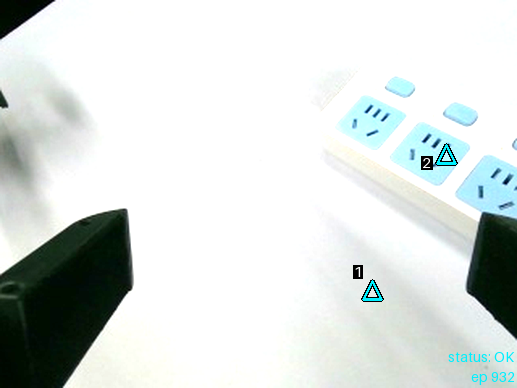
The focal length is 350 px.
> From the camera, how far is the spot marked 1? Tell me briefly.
The spot marked 1 sits about 0.208 metres away.
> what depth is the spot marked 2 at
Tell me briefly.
Maybe 0.202 metres.
